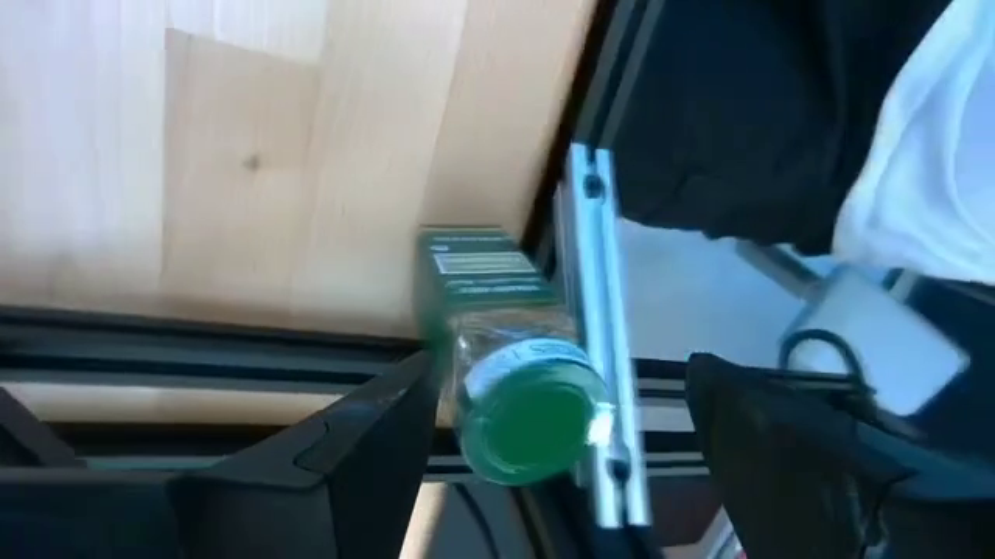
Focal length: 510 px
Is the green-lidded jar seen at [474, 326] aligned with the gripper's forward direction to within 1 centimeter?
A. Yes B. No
B
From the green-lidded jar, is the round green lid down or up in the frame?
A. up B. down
B
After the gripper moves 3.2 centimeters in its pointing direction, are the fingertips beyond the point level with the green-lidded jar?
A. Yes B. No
B
